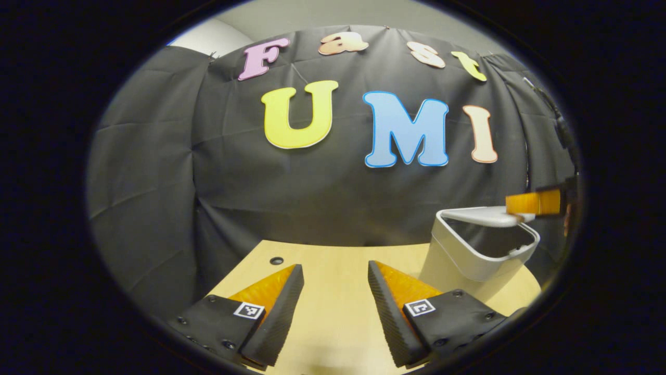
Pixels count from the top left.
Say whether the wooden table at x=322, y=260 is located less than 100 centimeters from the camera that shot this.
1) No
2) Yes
2)
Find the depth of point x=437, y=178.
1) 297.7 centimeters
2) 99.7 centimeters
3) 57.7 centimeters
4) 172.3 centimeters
3)
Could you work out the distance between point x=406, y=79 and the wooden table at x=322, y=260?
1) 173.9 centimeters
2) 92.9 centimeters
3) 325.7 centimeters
2)
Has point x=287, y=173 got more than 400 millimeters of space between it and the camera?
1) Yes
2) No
1)
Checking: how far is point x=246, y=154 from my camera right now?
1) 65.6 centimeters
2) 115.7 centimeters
1)
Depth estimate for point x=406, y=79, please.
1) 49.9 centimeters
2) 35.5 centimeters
1)
